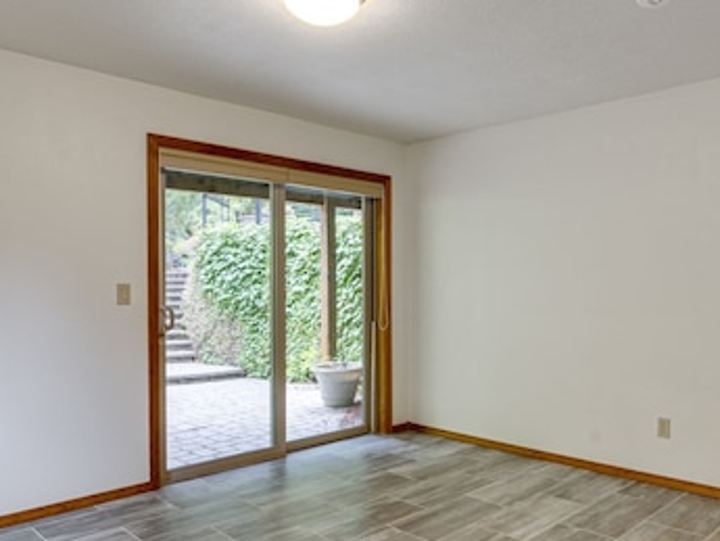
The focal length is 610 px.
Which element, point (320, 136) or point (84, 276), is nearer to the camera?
point (84, 276)

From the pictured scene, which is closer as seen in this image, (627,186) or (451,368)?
(627,186)

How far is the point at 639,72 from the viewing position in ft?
11.3

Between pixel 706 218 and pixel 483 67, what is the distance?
1596mm

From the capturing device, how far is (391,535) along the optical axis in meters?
2.96

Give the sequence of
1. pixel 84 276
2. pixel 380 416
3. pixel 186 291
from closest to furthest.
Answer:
pixel 84 276 < pixel 186 291 < pixel 380 416

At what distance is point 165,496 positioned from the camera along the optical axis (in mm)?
3719

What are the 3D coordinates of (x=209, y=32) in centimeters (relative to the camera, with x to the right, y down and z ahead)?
(-71, -113, 311)

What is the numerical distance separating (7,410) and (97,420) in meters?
0.47

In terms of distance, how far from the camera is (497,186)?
468cm

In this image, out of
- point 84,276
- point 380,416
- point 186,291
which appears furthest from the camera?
point 380,416

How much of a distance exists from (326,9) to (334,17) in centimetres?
5

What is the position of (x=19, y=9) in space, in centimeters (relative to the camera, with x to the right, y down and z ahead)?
(-149, -114, 295)

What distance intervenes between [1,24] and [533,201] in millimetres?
3294

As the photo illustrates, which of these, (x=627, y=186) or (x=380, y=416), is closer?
(x=627, y=186)

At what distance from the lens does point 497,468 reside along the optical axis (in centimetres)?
408

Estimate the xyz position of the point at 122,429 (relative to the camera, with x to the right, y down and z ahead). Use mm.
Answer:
(-1415, 967, 3746)

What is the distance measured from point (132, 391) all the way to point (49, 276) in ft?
2.68

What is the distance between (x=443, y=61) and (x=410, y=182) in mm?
2026

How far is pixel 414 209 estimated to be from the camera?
537 cm

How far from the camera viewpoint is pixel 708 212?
3.50 metres

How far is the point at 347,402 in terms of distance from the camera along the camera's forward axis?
18.6 feet

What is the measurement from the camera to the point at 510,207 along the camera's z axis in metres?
4.59
